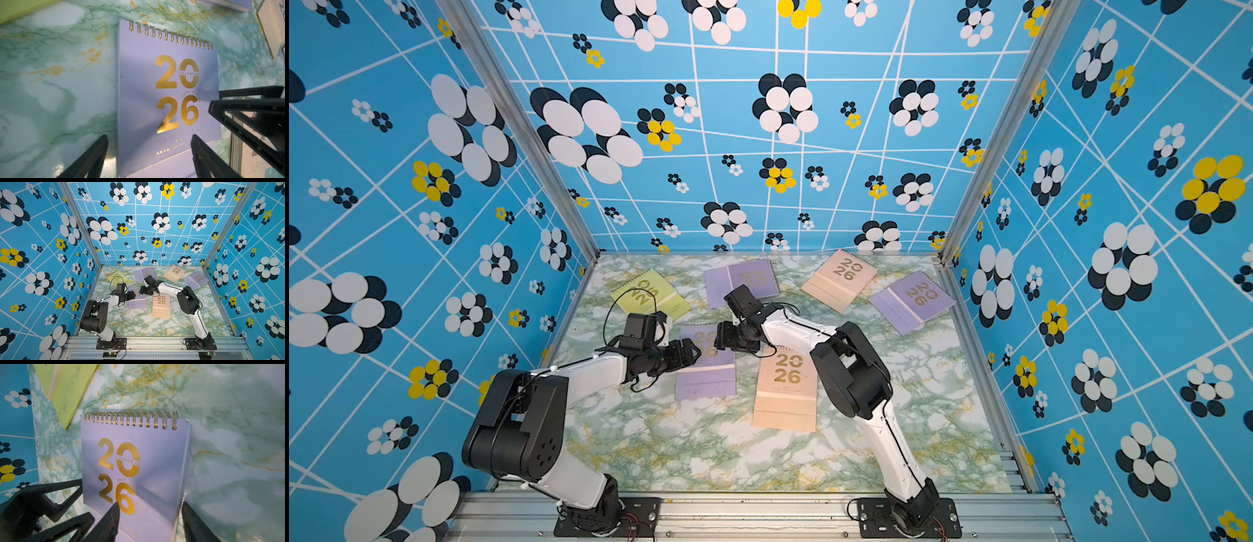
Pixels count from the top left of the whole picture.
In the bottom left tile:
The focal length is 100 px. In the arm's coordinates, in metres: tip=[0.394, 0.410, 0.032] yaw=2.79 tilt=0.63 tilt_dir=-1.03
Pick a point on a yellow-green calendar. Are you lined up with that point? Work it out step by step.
Yellow-green calendar: at (66, 387)
Going straight down, the gripper lands at: (151, 504)
Offset right in the picture ≈ -0.181 m
Offset up in the picture ≈ 0.150 m
Picture right, in the arm's axes = (cos(yaw), sin(yaw)) = (cos(2.79), sin(2.79)) = (-0.939, 0.344)
Picture up, in the arm's axes = (-sin(yaw), cos(yaw)) = (-0.344, -0.939)
Move = offset right × picture right + offset up × picture up = -0.181 × (-0.939, 0.344) + 0.150 × (-0.344, -0.939) = (0.118, -0.203) m
New position = tip + move = (0.394, 0.410) + (0.118, -0.203) = (0.512, 0.207) m
Length of the move = √(0.118² + (-0.203)²) = 0.235 m
Lined up (within 0.02 m)? 0.235 ≥ 0.02, so no
